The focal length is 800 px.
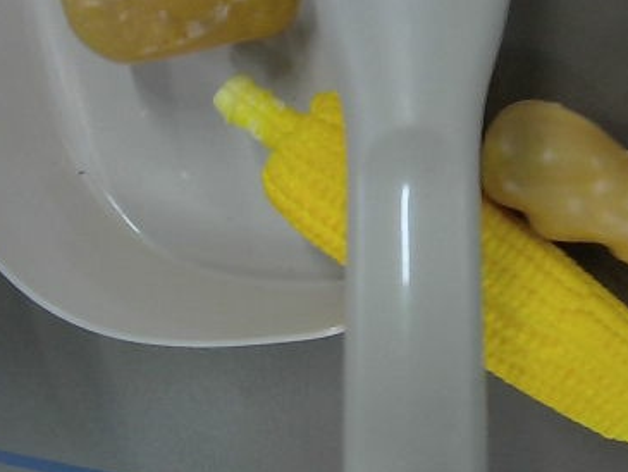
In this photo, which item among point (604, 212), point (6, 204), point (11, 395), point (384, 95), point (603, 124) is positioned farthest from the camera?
point (11, 395)

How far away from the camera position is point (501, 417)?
0.317 metres

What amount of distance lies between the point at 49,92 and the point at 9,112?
20 mm

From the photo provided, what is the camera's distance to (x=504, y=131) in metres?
0.235

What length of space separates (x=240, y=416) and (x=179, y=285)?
8.7 centimetres

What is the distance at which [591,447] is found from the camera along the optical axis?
300 mm

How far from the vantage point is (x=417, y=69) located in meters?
0.148

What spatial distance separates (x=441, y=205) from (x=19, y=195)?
0.247 metres

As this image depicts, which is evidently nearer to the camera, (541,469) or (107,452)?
(541,469)

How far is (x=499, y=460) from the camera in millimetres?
324

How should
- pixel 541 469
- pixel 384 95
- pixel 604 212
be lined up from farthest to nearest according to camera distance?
1. pixel 541 469
2. pixel 604 212
3. pixel 384 95

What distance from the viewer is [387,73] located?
149 mm

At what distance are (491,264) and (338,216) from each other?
0.053m

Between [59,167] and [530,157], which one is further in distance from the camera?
[59,167]

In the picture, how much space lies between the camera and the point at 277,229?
0.332 meters

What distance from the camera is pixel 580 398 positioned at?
24.9 cm

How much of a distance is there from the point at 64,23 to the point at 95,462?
257 mm

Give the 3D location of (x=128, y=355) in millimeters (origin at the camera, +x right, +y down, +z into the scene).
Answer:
(-97, 62, 422)

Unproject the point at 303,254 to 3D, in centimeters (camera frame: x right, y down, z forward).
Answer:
(-0.4, 0.7, 33.0)

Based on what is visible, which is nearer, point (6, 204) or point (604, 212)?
point (604, 212)

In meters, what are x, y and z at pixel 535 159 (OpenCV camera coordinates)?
(0.065, -0.022, 0.229)

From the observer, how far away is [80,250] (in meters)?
0.345

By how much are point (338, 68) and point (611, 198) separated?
4.19 inches
